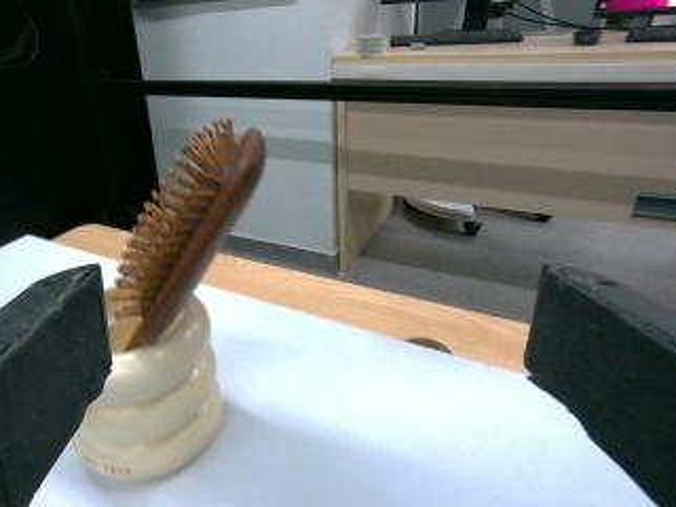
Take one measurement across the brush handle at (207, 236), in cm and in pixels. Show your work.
Actual size ≈ 12.4 cm
Edge pixels: (151, 340), (262, 136)
Size in the image = sqrt((262 - 151)^2 + (340 - 136)^2) = 232 px
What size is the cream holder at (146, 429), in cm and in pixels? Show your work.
Actual size ≈ 10.1 cm
Edge pixels: (82, 460), (214, 361)
Size in the image = sqrt((214 - 82)^2 + (460 - 361)^2) = 165 px
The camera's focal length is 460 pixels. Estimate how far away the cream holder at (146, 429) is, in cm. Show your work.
Depth = focal length * actual size / size in the image = 460 * 10.1 / 165 = 28.2 cm
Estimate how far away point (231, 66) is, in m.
1.47
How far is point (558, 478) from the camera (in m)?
0.28
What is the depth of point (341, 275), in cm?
164.4
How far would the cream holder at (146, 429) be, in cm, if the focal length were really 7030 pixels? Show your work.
Depth = focal length * actual size / size in the image = 7030 * 10.1 / 165 = 430.3 cm
